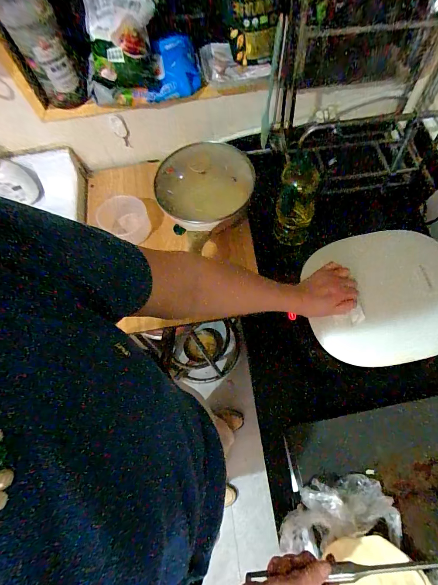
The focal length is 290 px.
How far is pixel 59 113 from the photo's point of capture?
823 mm

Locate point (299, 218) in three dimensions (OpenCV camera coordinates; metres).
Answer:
(0.196, -0.159, 0.702)

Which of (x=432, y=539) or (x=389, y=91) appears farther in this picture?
(x=389, y=91)

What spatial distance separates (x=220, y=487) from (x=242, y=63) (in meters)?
0.868

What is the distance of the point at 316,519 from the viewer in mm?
411

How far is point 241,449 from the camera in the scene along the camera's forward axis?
122.1 centimetres

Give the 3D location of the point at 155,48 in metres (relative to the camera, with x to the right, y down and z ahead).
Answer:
(-0.126, -0.512, 0.749)

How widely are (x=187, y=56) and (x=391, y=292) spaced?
68.1 cm

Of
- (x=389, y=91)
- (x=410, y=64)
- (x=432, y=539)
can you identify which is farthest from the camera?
(x=389, y=91)

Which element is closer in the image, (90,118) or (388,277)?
(388,277)

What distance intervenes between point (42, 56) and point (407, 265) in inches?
33.94

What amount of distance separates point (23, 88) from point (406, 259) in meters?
0.909

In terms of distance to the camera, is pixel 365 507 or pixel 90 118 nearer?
pixel 365 507

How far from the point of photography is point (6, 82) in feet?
2.542

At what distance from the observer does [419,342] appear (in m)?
0.523

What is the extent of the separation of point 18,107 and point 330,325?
86.9 centimetres

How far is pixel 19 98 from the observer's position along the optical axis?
799mm

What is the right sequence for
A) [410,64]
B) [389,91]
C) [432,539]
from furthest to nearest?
[389,91] > [410,64] > [432,539]

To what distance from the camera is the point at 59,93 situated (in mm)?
791

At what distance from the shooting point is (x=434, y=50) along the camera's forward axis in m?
0.669

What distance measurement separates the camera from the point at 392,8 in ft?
1.943

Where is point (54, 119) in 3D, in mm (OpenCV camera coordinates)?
(-386, -398, 834)

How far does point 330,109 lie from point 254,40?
0.818 feet
